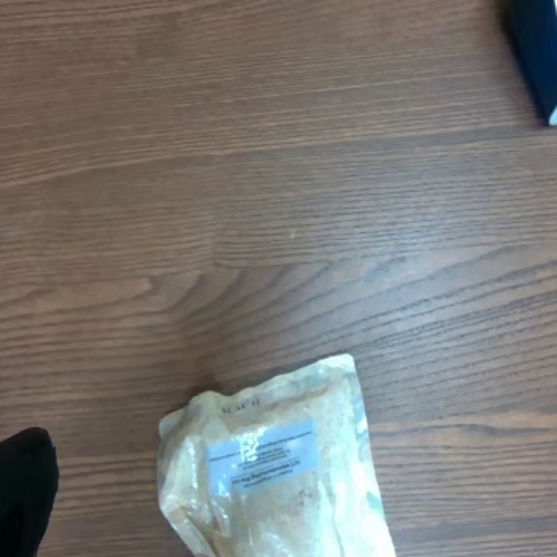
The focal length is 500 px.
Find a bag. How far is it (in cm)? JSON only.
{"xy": [268, 477], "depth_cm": 32.6}
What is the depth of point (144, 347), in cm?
36.0
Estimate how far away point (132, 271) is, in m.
0.367
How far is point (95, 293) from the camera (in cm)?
36.5
